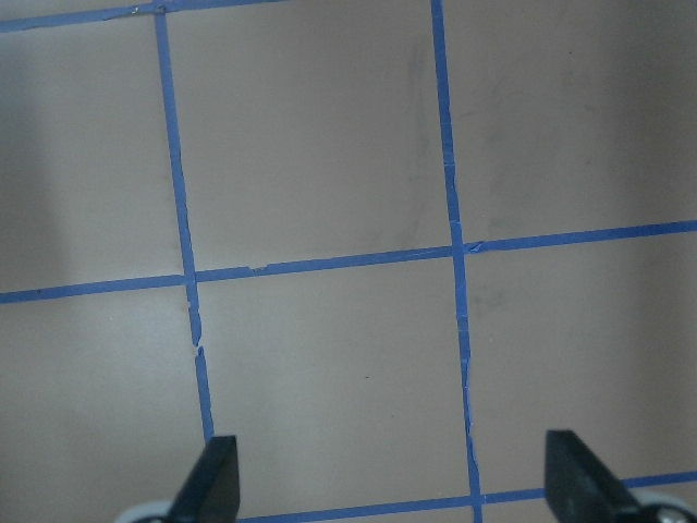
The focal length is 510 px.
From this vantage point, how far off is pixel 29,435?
470 mm
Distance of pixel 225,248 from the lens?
457 mm
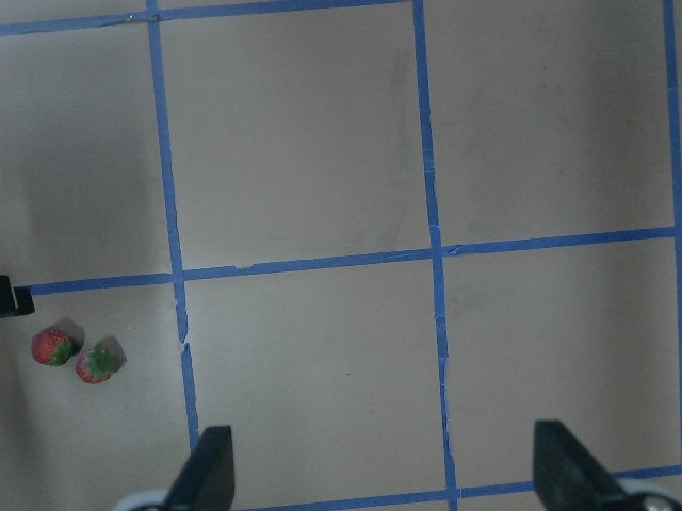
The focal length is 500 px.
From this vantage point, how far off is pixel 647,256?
476 mm
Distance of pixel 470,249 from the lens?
470 mm
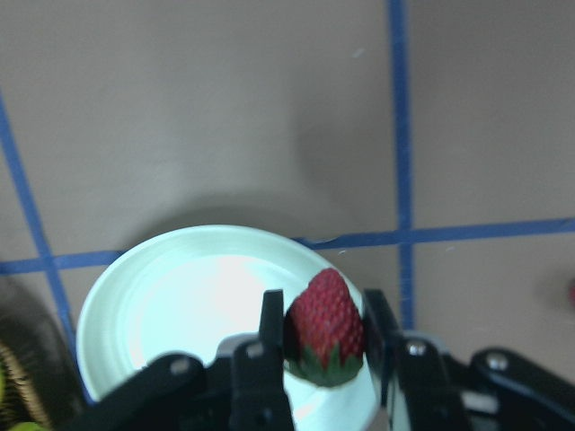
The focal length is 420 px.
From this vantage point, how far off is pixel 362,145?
251 mm
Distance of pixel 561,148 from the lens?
249 mm
